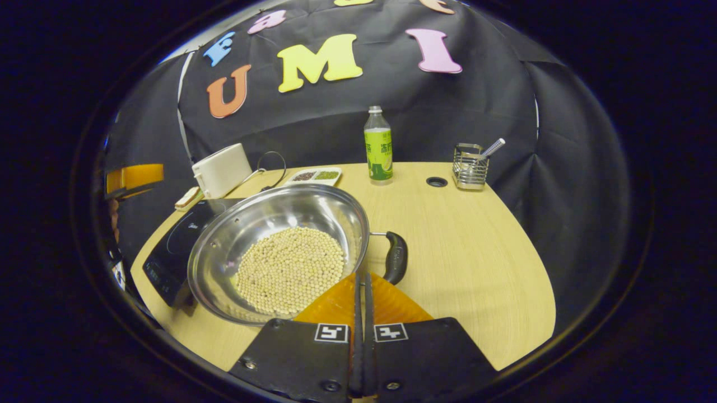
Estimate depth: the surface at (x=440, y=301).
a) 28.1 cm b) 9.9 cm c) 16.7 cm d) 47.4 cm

c)

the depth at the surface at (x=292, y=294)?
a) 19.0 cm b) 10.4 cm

a)

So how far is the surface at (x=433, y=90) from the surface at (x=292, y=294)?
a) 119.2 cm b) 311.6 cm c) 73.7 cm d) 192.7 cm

c)

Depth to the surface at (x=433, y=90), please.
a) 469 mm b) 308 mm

a)

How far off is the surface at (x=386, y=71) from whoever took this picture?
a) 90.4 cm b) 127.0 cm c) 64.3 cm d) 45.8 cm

d)

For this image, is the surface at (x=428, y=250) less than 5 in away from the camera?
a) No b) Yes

a)

